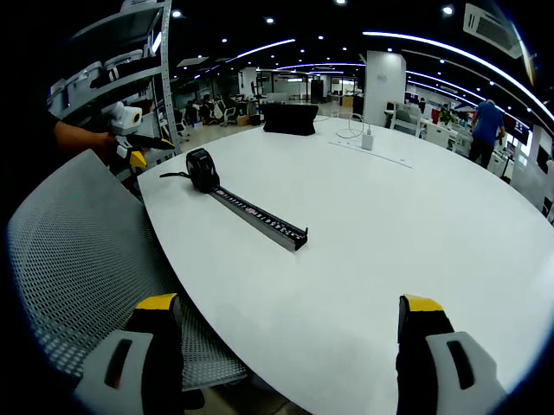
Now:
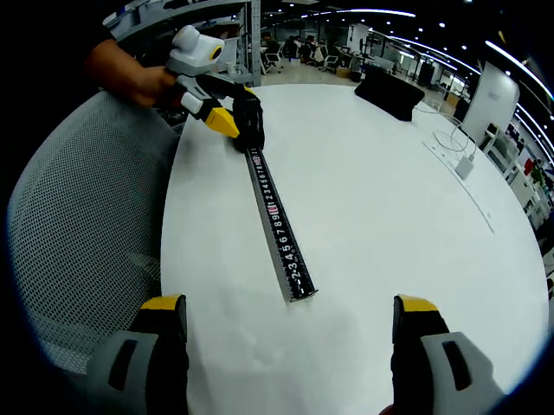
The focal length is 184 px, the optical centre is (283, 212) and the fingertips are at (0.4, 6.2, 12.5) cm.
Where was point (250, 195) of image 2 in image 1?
[228, 215]
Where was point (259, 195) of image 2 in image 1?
[235, 209]
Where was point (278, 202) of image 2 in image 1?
[252, 206]
